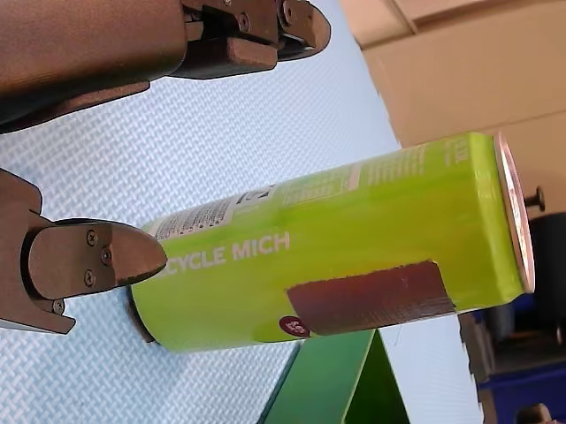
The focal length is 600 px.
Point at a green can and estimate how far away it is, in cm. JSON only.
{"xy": [354, 239], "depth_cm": 17.4}
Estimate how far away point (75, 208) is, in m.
0.210
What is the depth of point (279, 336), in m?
0.205
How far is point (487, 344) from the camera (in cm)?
295.3
